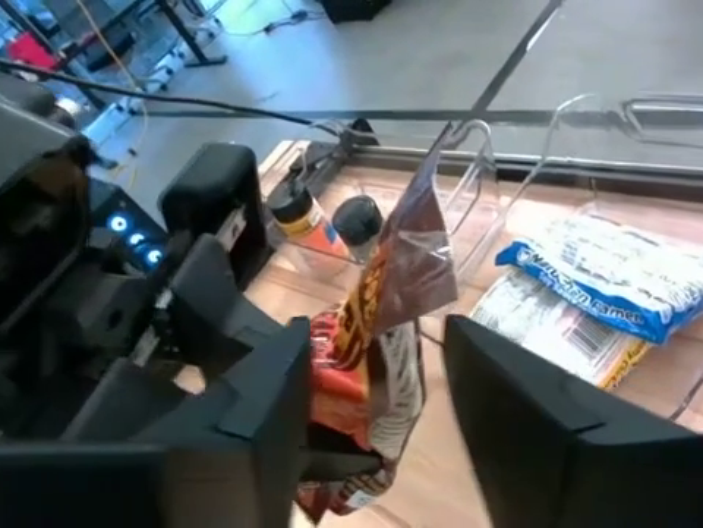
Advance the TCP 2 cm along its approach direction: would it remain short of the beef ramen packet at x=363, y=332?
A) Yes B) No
B
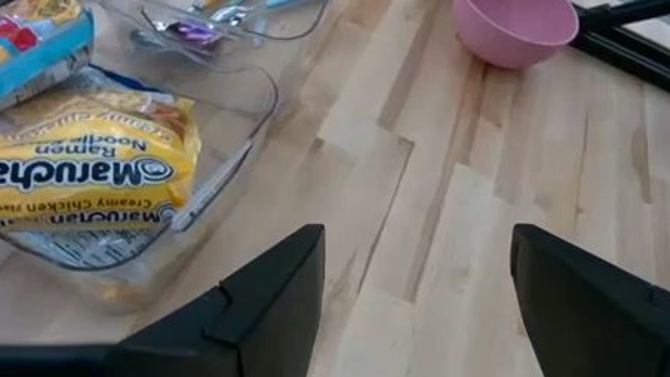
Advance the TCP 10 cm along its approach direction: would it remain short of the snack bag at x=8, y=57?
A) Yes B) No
A
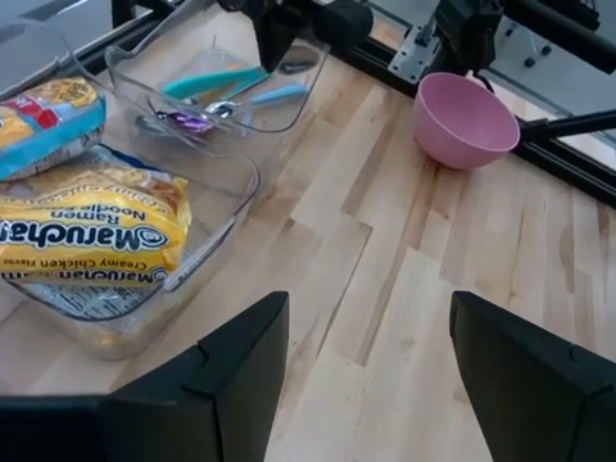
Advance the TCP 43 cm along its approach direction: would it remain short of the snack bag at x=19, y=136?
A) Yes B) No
B
